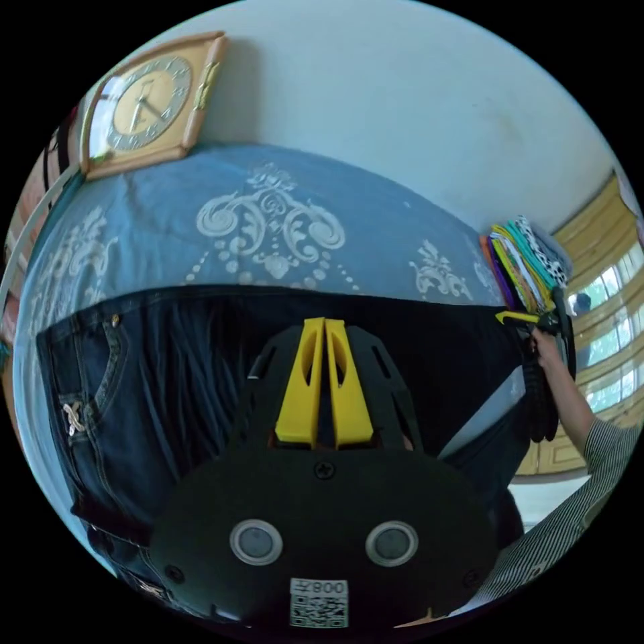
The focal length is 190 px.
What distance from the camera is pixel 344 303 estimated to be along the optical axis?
0.981 feet

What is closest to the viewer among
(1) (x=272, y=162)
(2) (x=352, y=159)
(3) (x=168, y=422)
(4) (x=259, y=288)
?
(3) (x=168, y=422)

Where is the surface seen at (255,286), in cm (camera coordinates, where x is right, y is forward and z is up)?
(-10.0, 25.2, 5.7)

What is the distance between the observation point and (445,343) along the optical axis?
0.376 m

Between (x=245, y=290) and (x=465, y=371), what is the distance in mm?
503

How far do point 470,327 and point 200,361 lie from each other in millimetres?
624

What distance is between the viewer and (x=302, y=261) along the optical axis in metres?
0.314

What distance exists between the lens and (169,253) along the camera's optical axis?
0.733 feet

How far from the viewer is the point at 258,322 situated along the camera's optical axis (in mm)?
242

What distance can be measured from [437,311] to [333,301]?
27.4 cm

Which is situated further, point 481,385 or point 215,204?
point 481,385

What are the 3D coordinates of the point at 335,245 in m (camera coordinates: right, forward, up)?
(0.020, 0.356, 0.164)

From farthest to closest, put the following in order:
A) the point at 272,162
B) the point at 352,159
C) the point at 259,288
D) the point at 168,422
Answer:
the point at 352,159, the point at 272,162, the point at 259,288, the point at 168,422

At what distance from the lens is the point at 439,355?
1.164 feet

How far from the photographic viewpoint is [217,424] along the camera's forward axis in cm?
18.4

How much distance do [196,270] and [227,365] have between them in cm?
15.5

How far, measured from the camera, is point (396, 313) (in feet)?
1.113

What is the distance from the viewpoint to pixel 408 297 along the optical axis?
0.388 meters

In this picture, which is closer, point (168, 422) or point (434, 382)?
point (168, 422)

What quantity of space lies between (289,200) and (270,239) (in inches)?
5.10

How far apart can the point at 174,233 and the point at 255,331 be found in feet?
0.778

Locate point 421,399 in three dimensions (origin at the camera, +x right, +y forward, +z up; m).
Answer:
(0.175, 0.302, -0.132)
